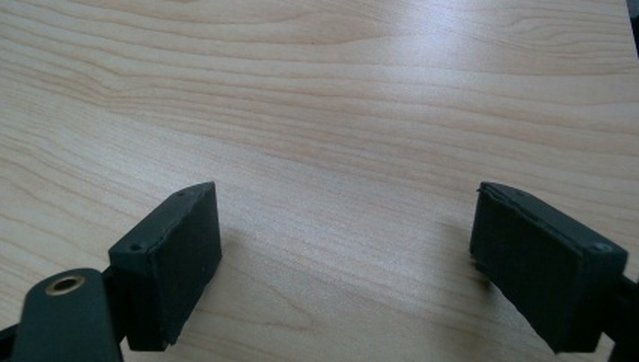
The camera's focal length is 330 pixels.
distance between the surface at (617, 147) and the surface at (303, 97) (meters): 0.12
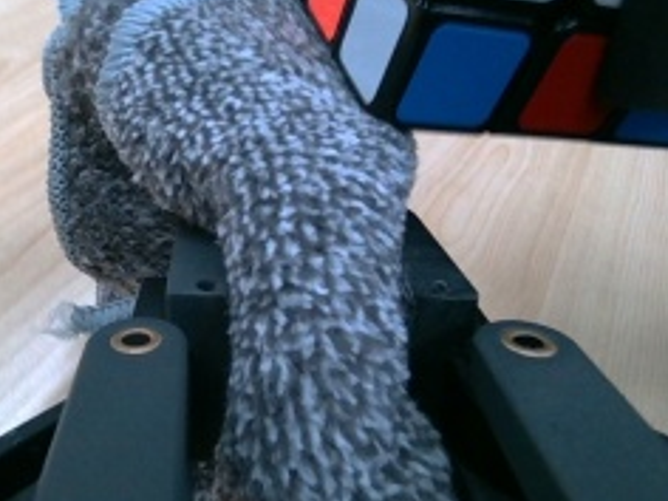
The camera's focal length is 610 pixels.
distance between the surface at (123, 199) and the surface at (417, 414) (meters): 0.08
